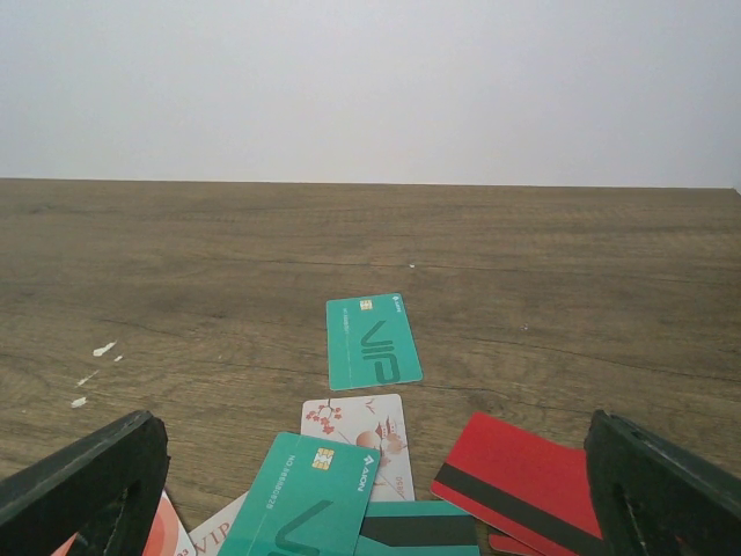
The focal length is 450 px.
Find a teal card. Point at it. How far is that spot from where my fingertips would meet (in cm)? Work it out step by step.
Where the fingertips would meet: at (375, 441), depth ≈ 9.5 cm
Teal card: at (372, 350), depth ≈ 28.3 cm
Ahead = object depth - fingertip depth = 28.3 - 9.5 = 18.8 cm
Right of the fingertips ≈ 0.1 cm
Down from the fingertips ≈ 1.1 cm
Total distance = sqrt(ahead^2 + right^2 + down^2) = sqrt(18.8^2 + 0.1^2 + 1.1^2) = 18.8 cm
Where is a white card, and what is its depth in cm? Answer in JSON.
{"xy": [368, 422], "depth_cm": 23.7}
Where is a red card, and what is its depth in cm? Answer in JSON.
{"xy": [523, 483], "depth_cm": 20.2}
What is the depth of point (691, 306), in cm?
29.8
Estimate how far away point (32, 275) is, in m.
0.383
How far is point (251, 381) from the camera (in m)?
0.266
